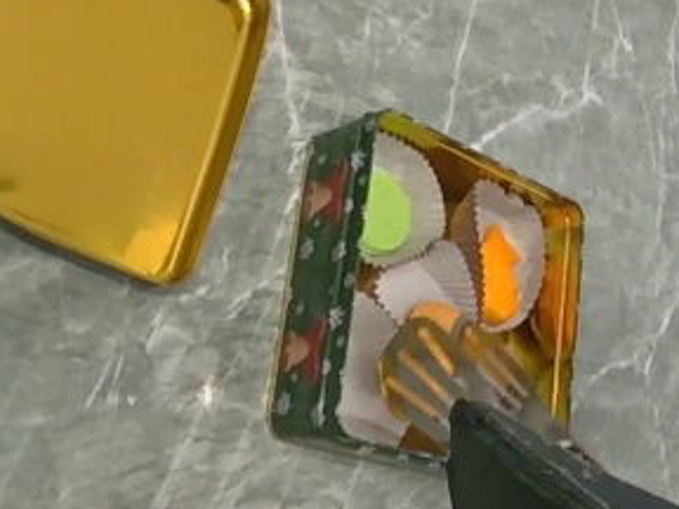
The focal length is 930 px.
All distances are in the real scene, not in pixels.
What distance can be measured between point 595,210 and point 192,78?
33.2 centimetres

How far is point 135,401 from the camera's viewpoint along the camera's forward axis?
1.373 ft

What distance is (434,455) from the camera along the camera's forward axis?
470 mm

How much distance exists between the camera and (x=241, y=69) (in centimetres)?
48.2

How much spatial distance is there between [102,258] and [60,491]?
105 mm

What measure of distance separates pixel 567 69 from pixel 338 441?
35.9 cm

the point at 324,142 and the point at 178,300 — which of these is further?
the point at 324,142

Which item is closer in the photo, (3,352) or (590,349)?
(3,352)

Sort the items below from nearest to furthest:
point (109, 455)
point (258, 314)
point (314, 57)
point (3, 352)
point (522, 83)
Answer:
point (3, 352) < point (109, 455) < point (258, 314) < point (314, 57) < point (522, 83)

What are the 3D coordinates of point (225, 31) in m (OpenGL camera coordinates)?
(-0.060, 0.115, -0.481)

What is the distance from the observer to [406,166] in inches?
20.25

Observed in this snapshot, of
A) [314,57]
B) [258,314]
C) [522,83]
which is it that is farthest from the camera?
[522,83]

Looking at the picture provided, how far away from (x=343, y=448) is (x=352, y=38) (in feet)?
0.776

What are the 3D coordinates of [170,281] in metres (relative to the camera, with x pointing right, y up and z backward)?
(-0.079, -0.013, -0.427)

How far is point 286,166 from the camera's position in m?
0.497

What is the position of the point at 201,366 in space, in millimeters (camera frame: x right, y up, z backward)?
(-67, -55, -445)

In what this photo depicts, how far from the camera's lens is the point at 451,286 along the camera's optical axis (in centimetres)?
52.6

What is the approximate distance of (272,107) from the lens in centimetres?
49.7

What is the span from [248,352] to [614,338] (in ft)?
1.018

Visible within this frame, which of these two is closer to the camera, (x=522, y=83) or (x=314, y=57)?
(x=314, y=57)

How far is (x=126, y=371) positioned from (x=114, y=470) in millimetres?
46

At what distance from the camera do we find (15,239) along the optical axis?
1.286ft

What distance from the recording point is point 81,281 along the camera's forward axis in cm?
41.0
